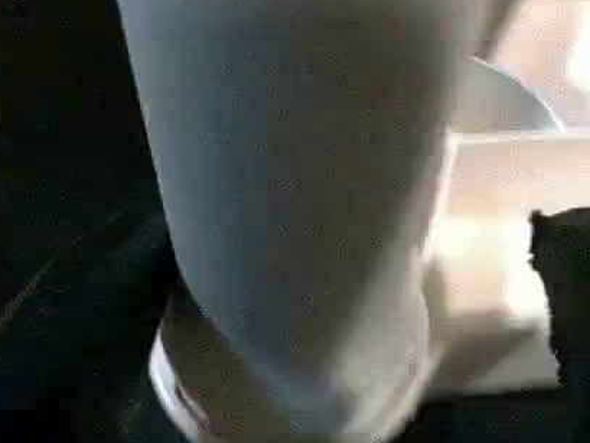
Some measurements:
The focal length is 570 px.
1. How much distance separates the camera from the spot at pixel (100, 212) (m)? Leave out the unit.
0.196
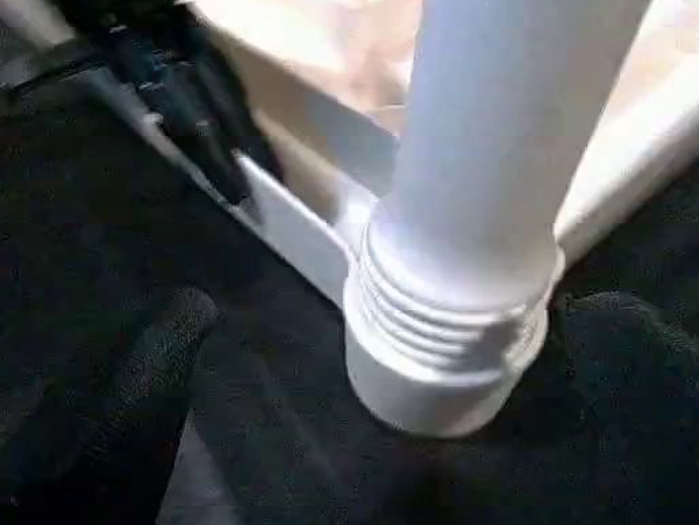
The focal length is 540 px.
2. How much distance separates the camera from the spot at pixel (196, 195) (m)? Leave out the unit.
0.256
